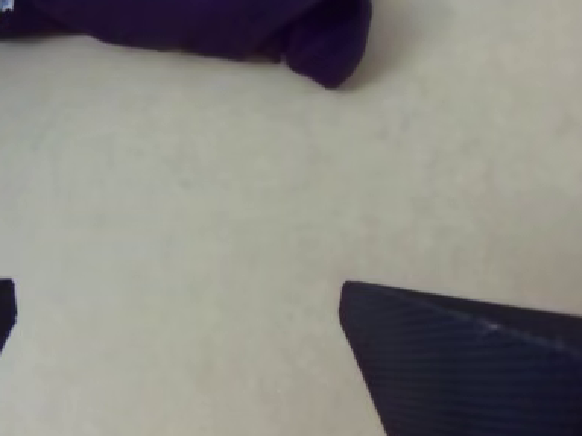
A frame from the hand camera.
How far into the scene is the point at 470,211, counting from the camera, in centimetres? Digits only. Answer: 23.0
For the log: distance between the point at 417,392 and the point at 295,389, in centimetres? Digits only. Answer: 14.7
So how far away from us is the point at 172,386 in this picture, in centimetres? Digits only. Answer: 23.0
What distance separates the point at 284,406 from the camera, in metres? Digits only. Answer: 0.222
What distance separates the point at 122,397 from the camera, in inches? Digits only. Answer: 9.1
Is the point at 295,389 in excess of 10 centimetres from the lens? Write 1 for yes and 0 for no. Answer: 1
